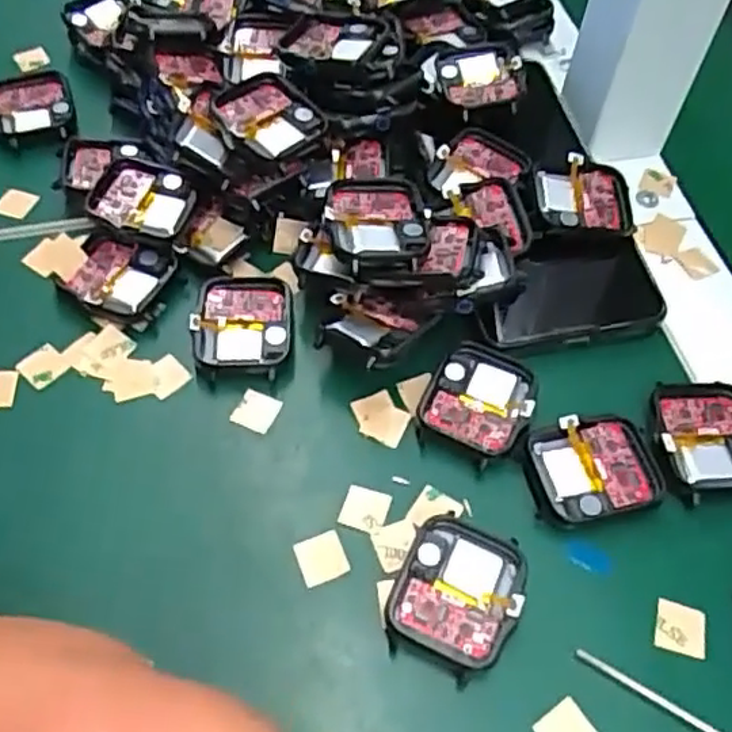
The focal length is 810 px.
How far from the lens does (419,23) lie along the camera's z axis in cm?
41.0

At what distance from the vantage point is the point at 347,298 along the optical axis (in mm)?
310

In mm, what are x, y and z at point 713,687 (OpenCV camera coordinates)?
(107, 99, 258)

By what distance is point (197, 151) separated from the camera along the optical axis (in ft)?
1.050

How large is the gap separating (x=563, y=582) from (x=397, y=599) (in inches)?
2.19

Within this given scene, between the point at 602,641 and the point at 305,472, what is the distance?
0.112 m

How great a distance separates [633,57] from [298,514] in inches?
9.05

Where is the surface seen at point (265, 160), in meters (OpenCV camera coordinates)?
(-0.041, -0.083, 0.321)

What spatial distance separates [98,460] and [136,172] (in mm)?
127

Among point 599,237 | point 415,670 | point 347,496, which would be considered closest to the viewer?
point 415,670

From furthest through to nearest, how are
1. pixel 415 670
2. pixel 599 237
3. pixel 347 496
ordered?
1. pixel 599 237
2. pixel 347 496
3. pixel 415 670

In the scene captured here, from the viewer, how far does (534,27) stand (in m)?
0.412

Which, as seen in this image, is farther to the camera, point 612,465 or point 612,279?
point 612,279

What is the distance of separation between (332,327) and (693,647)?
160mm

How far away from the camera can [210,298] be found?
0.322m

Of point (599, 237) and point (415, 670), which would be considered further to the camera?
point (599, 237)

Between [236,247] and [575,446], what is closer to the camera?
[575,446]

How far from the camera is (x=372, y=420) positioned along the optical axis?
304 mm

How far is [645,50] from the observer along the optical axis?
0.328 m

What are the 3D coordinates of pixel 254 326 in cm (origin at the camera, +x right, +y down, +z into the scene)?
(-4.4, -1.6, 31.9)

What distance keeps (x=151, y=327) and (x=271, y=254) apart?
0.059 metres

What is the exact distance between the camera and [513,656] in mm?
259

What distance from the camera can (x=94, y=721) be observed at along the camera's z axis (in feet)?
0.588
